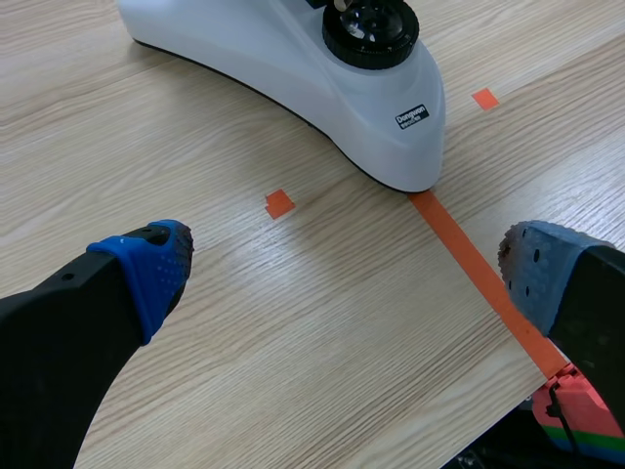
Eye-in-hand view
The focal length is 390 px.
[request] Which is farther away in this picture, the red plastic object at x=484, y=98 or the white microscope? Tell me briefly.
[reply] The red plastic object is further.
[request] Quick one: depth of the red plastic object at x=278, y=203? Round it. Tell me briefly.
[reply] Close to 29 cm.
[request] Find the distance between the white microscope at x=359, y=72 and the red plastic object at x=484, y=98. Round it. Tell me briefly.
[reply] Straight line: 15 cm.
